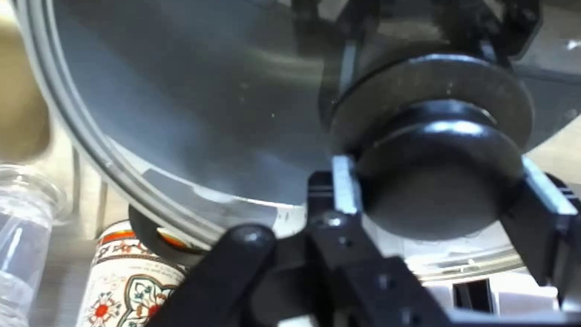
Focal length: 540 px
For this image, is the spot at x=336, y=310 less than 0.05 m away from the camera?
no
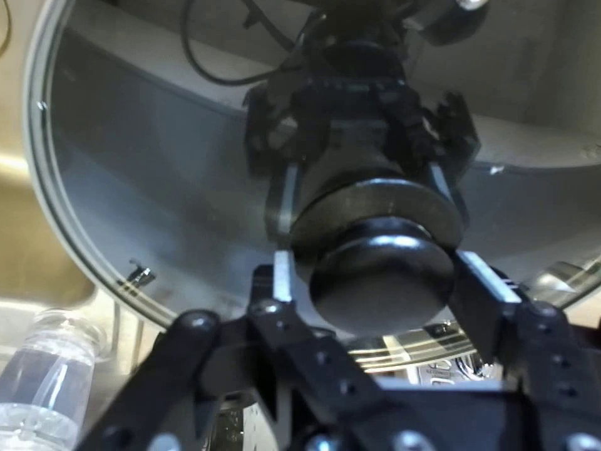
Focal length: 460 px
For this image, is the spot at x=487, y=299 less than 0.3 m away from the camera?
yes
